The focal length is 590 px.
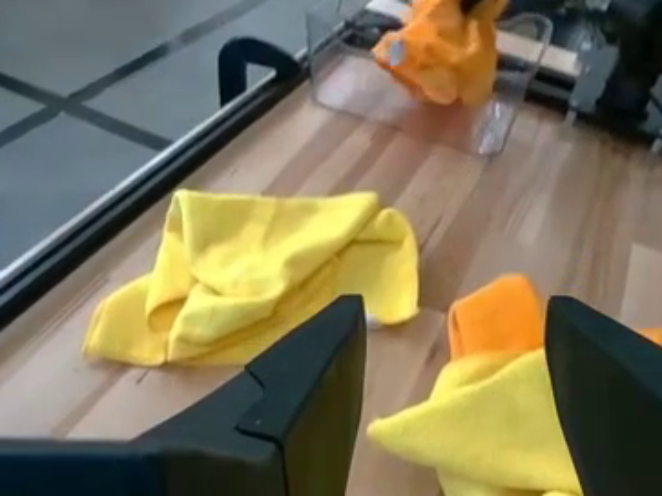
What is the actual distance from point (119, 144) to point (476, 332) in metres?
1.900

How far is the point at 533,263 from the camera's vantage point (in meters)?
0.517

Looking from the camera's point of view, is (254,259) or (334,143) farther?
(334,143)

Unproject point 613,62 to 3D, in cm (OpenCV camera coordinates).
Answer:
(37.1, -24.3, 72.4)

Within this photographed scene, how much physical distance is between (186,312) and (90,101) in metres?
2.082

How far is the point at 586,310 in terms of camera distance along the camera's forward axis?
3.66 inches

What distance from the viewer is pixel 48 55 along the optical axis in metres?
2.500

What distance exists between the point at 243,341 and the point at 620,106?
0.531 meters

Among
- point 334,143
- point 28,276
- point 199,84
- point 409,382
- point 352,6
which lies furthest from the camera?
point 199,84

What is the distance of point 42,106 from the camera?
2.222 metres

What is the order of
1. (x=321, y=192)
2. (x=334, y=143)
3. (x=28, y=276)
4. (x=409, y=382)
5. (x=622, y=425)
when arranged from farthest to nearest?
(x=334, y=143)
(x=321, y=192)
(x=28, y=276)
(x=409, y=382)
(x=622, y=425)

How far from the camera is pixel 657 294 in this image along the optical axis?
494mm

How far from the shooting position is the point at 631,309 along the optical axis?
1.579 ft

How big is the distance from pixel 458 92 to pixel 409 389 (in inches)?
12.90

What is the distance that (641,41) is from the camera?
605 mm

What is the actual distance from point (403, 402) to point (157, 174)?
307 mm

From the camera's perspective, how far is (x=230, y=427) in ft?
0.206

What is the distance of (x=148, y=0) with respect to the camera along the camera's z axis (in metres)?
2.942

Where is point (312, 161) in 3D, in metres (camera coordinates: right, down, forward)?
(-0.017, -0.089, 0.608)

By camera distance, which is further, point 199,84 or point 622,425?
point 199,84

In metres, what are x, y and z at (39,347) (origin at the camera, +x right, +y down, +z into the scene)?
(-0.200, 0.068, 0.440)

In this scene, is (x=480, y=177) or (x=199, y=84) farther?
(x=199, y=84)

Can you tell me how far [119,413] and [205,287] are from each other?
9.9cm
